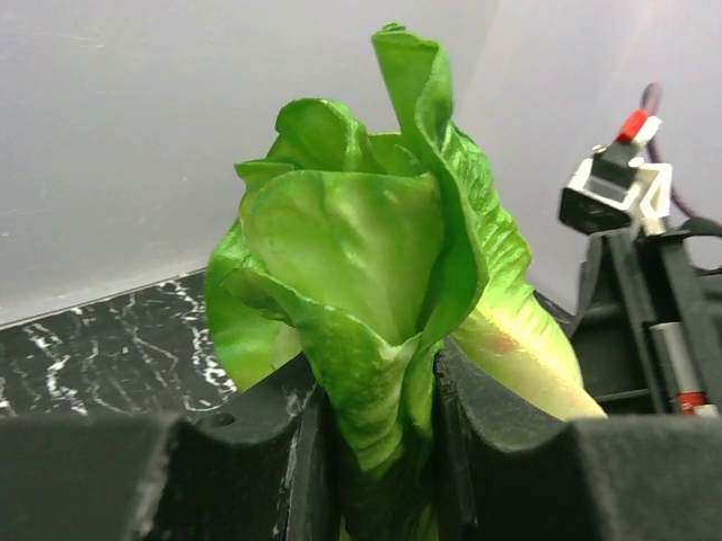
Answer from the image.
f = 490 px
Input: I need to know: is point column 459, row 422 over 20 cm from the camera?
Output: No
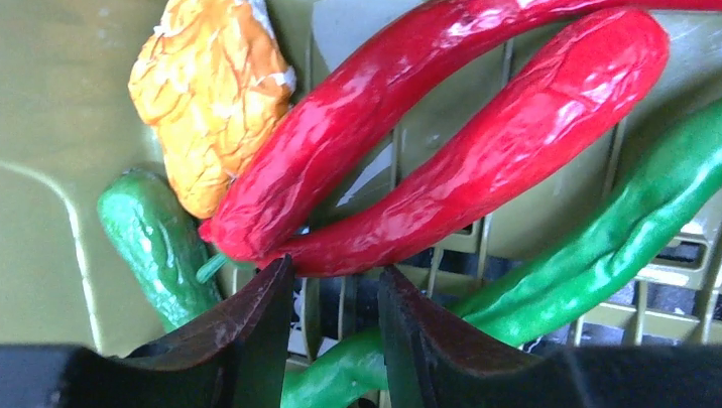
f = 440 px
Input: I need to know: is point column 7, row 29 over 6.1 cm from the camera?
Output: Yes
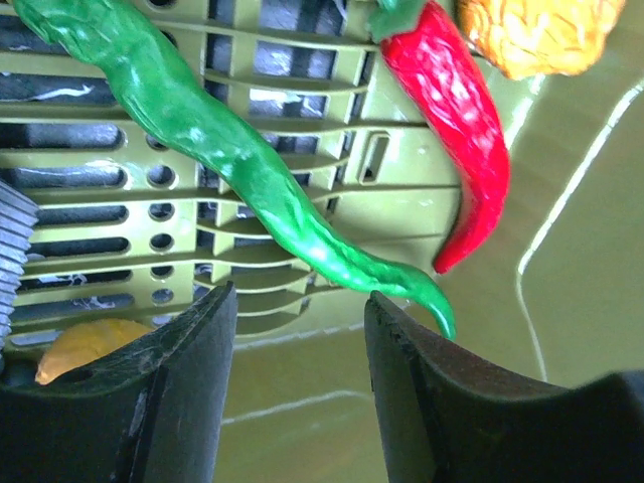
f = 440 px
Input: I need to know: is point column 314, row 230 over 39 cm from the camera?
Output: No
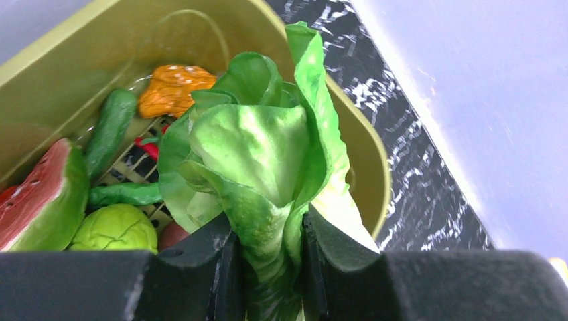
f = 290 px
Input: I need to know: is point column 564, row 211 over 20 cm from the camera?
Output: Yes
